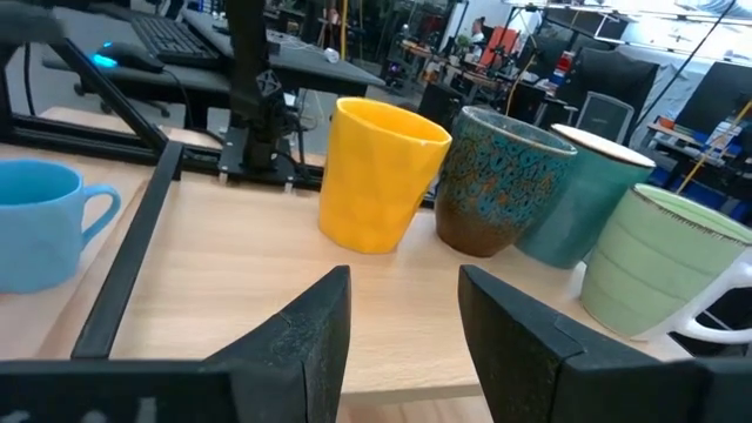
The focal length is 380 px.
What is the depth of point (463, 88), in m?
4.21
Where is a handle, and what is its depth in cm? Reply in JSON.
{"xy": [95, 189], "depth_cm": 37.2}
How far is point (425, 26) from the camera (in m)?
4.67
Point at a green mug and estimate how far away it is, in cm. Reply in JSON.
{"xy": [670, 262], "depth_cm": 25.6}
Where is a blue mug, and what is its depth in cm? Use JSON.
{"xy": [42, 244], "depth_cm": 32.9}
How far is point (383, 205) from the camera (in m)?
0.28
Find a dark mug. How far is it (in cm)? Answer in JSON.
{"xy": [505, 169], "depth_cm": 28.5}
